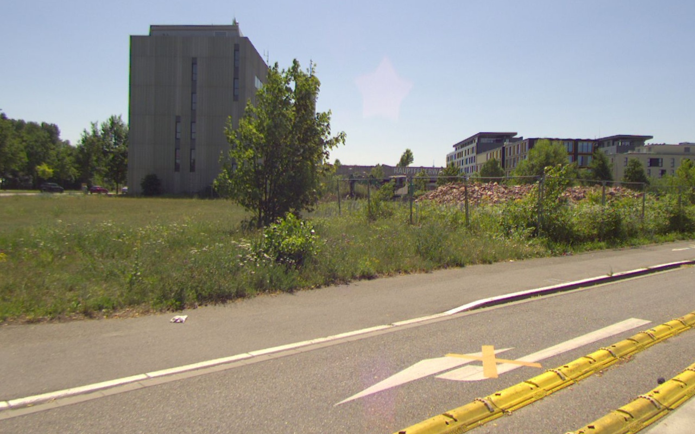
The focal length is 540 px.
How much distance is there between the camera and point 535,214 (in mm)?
14680

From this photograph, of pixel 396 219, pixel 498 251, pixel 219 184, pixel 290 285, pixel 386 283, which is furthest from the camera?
pixel 396 219

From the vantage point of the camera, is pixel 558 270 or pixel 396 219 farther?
pixel 396 219

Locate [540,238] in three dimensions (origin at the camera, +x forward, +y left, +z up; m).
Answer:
(13.89, -4.93, -0.51)

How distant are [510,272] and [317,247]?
3717mm

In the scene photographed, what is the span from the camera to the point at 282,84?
17.0 m

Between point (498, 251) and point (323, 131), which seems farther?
point (323, 131)

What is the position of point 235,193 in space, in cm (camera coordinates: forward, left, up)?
(1602, 334, 68)

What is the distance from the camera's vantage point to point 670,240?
1885cm

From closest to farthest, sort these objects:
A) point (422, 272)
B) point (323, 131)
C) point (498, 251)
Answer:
point (422, 272), point (498, 251), point (323, 131)

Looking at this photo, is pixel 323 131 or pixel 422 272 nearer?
pixel 422 272

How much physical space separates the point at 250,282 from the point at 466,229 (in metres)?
10.7

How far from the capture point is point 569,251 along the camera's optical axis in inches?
547

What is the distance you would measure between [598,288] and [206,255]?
657 centimetres

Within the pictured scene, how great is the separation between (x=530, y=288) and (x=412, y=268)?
7.48 ft

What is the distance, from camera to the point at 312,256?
920 centimetres

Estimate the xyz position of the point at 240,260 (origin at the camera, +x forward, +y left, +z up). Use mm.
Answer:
(8472, 1680, -660)

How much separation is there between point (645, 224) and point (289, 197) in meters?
12.5

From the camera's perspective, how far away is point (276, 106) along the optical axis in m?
16.3

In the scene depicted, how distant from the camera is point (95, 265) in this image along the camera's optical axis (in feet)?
27.3

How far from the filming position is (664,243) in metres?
17.7

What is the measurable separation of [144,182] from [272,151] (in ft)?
212

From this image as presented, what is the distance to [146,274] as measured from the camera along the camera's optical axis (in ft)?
26.3
